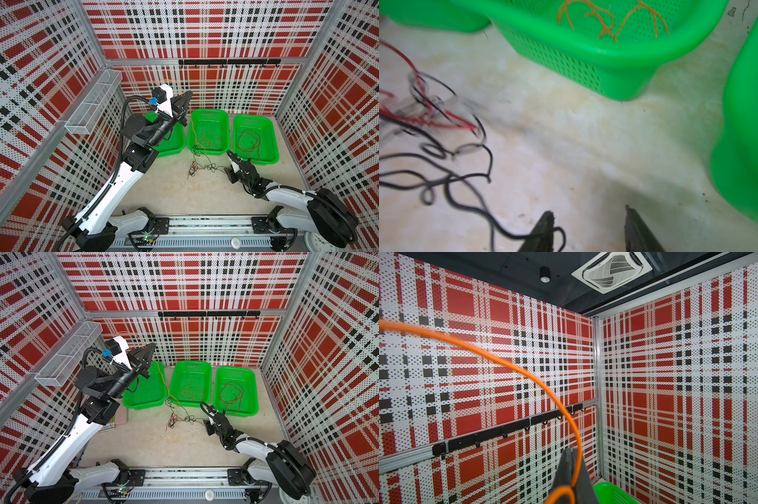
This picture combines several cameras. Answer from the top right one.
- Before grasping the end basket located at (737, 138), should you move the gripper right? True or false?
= True
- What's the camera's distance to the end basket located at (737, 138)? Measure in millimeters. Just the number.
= 76
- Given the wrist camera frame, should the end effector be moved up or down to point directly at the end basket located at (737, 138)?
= up
